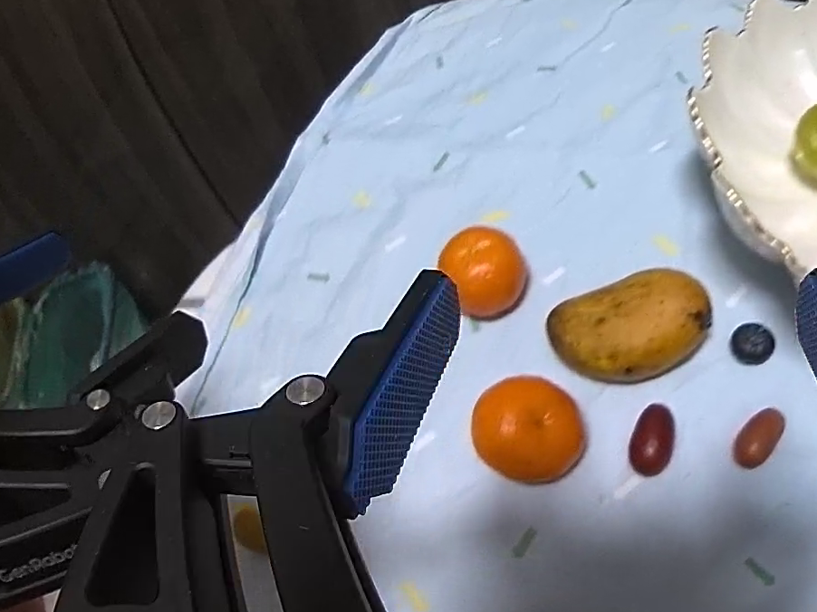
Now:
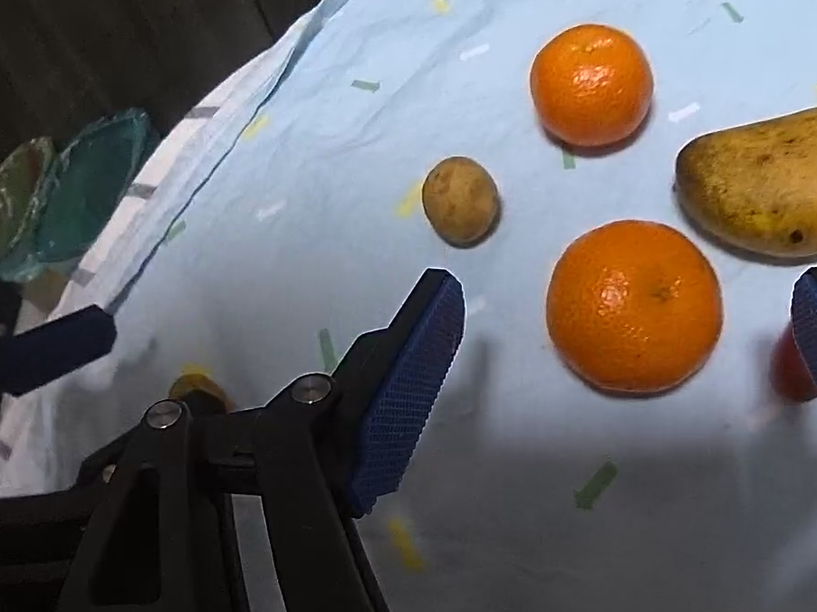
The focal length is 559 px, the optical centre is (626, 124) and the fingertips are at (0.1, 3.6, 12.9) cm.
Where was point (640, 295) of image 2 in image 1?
[524, 425]
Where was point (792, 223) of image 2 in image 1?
[624, 362]
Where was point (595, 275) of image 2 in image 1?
[495, 416]
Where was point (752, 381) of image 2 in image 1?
[617, 465]
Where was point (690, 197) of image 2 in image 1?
[557, 348]
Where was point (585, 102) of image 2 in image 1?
[477, 289]
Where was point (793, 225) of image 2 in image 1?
[626, 364]
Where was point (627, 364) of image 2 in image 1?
[522, 468]
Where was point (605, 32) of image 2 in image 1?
[484, 233]
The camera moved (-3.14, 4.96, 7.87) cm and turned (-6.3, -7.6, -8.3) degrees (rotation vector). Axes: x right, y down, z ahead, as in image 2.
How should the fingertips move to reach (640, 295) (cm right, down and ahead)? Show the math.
Match in image 1: (524, 425)
Lens distortion: too large to triangulate
Depth by eye ≈ 13.0 cm
Right of the camera = (x - centre x) × depth / focal length = (640 - 626) × 13.0 / 559 = 0.3 cm
Down from the camera = (y - centre y) × depth / focal length = (295 - 124) × 13.0 / 559 = 4.0 cm
From the fingertips = (right, down, depth) - fingertips = (0.3, 4.0, 13.0) - (0.1, 3.6, 12.9) = (0.2, 0.4, 0.1) cm
Would the fingertips close on that exact spot? yes
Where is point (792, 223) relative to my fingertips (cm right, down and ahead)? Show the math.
Match in image 1: (624, 362)
Lens distortion: too large to triangulate
Depth by eye ≈ 15.6 cm
Right of the camera ≈ 4.8 cm
Down from the camera ≈ 2.9 cm
From the fingertips = (right, down, depth) - fingertips = (4.8, 2.9, 15.6) - (0.1, 3.6, 12.9) = (4.7, -0.7, 2.7) cm
Would the fingertips close on that exact spot? no
